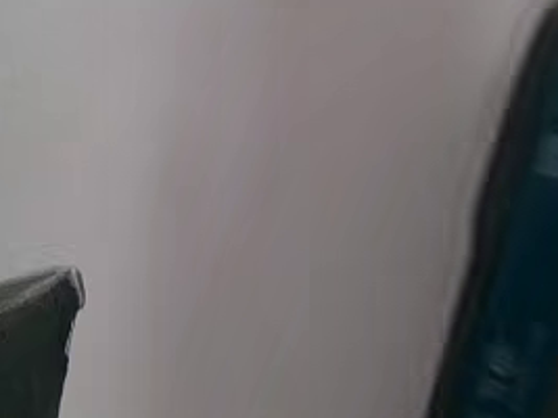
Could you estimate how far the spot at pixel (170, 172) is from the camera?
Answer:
0.203 m
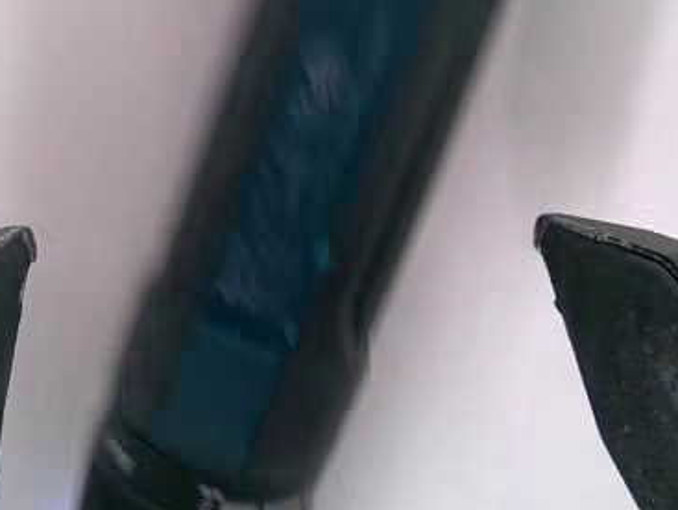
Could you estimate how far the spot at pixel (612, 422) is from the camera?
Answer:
0.093 m
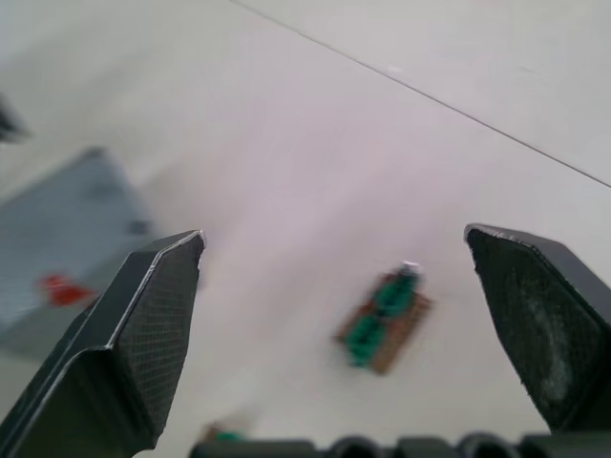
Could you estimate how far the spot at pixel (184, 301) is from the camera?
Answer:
0.087 m
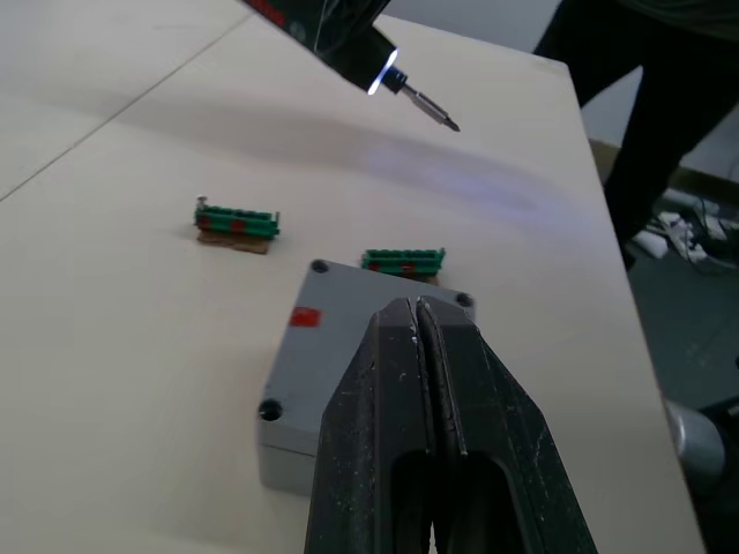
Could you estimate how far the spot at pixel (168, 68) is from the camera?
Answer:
0.366 m
